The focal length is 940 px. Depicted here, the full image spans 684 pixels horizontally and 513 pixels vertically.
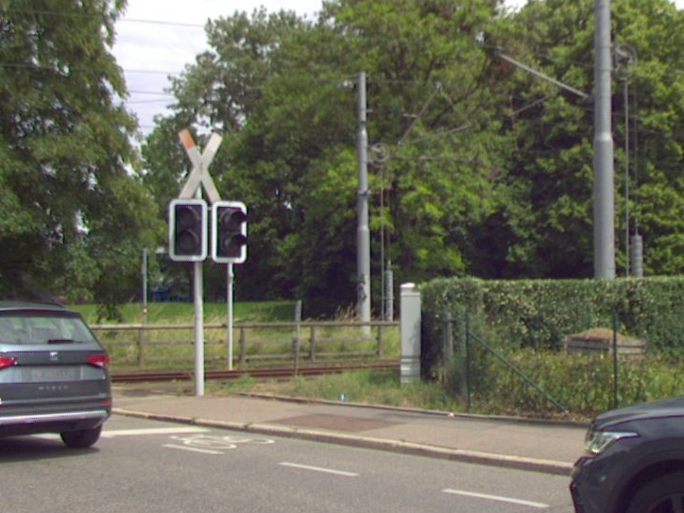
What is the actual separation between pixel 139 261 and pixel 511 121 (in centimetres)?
2348

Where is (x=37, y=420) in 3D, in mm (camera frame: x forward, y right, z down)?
(8702, -2804, 1476)

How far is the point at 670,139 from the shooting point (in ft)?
130

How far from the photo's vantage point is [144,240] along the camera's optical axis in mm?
33472

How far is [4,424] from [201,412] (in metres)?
5.08

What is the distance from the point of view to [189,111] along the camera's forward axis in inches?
2896

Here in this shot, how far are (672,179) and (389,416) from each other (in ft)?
106

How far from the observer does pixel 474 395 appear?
12651 millimetres

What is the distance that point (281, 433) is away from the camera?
11408 millimetres

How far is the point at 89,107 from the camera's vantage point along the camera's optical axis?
3212 cm

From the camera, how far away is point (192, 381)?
62.9ft

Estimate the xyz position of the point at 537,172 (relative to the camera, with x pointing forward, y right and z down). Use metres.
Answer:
(43.17, 8.96, -3.73)

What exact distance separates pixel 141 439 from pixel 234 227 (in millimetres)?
5286

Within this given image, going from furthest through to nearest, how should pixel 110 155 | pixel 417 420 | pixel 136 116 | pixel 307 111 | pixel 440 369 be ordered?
pixel 307 111
pixel 110 155
pixel 136 116
pixel 440 369
pixel 417 420

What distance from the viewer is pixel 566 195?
4153 centimetres

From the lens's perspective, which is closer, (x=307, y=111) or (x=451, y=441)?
(x=451, y=441)

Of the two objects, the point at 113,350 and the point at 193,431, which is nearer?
the point at 113,350

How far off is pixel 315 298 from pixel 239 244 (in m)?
29.6

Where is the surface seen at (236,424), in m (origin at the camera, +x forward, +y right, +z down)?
(12.06, -1.34, 2.10)

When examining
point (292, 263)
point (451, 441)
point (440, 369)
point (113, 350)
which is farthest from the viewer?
point (292, 263)

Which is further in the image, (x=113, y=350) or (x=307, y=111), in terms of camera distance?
(x=307, y=111)

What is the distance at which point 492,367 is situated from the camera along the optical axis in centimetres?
1278

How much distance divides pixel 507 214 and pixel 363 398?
97.0ft
